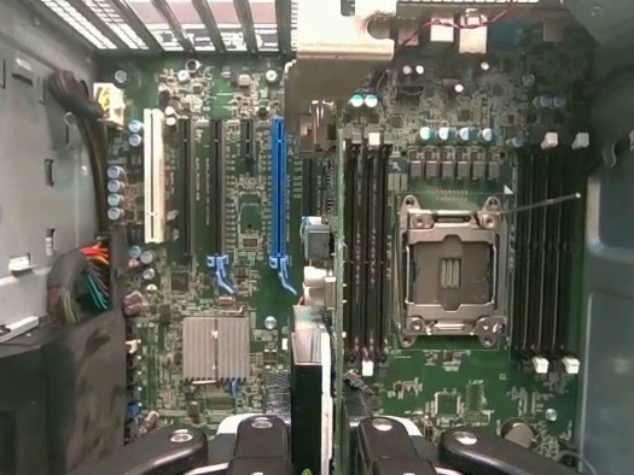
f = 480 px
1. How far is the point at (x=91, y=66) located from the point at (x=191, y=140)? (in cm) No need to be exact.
8 centimeters
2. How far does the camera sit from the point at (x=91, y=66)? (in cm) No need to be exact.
30 centimeters
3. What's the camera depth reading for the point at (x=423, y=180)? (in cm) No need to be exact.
32 centimeters
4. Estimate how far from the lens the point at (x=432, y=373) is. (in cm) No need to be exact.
33 centimeters
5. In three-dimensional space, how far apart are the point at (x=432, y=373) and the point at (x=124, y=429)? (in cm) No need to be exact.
21 centimeters
